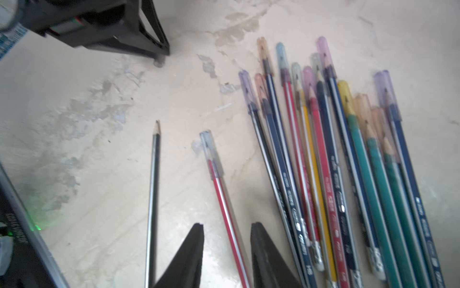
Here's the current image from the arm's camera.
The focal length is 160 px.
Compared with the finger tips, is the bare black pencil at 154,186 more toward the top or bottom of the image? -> Top
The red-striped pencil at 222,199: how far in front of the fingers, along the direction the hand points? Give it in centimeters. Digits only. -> 5
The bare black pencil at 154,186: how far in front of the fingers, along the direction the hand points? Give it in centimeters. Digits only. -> 7
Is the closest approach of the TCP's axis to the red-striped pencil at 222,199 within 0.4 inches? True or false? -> False
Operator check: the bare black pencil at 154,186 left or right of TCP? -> left
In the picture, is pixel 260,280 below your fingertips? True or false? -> True
